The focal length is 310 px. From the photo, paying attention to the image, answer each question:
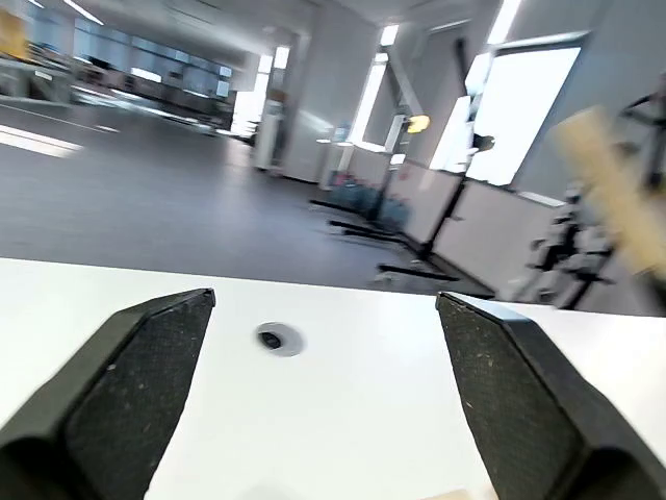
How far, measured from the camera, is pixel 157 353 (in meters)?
0.069

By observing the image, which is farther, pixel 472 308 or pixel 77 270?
pixel 77 270

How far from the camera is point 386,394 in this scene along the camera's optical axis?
0.317 m

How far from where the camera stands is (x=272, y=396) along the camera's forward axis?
275 mm

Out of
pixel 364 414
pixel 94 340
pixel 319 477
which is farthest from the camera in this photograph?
pixel 364 414

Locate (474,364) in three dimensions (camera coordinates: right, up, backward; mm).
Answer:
(34, -22, -77)

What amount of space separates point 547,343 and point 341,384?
269 mm

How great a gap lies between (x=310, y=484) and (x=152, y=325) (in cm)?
20.2

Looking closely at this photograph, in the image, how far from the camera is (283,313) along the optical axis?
394mm

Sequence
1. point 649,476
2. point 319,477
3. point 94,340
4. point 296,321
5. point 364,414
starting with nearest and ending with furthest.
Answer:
1. point 649,476
2. point 94,340
3. point 319,477
4. point 364,414
5. point 296,321

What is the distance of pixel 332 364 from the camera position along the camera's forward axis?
336 mm

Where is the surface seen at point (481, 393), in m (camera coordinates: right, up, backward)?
(0.034, -0.028, -0.073)

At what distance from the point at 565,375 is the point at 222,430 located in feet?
0.777

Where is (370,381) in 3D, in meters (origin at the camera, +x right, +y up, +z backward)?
(0.039, -0.113, -0.327)

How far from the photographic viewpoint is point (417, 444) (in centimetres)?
27.3

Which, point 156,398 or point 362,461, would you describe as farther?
point 362,461

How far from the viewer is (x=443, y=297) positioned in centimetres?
9.4

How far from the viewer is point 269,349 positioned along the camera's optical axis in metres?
0.328

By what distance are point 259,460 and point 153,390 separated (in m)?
0.187

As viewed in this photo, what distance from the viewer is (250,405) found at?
0.259 metres

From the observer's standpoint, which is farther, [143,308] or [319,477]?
[319,477]

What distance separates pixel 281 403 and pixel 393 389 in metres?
0.122
